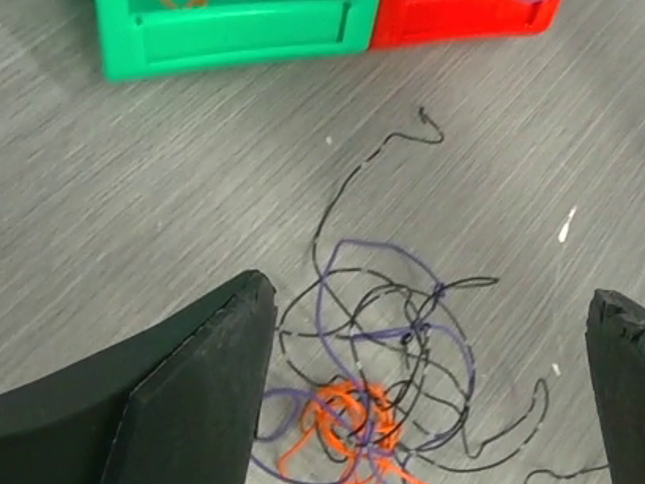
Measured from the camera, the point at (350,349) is 14 in away.
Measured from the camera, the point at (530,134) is 16 in away.
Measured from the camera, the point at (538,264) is 16 in away.
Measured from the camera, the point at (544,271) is 16 in away.
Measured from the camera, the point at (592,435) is 16 in away.
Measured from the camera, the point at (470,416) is 15 in away.
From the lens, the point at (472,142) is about 15 in away.
